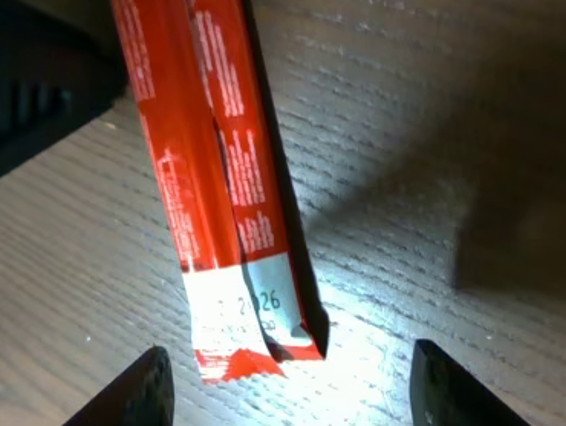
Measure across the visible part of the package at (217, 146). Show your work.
True size ≈ 2.7 cm
Edges: (153, 160), (268, 135)
Size in pixels = √((268 − 153)² + (160 − 135)²) = 118 px
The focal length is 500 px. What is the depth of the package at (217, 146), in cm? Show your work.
Depth = focal length × true size / size in pixels = 500 × 2.7 / 118 = 11.4 cm
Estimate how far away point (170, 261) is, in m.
0.136
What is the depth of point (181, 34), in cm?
10.7
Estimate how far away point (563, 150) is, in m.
0.094
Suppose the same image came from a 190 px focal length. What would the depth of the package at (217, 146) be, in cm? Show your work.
Depth = focal length × true size / size in pixels = 190 × 2.7 / 118 = 4.3 cm
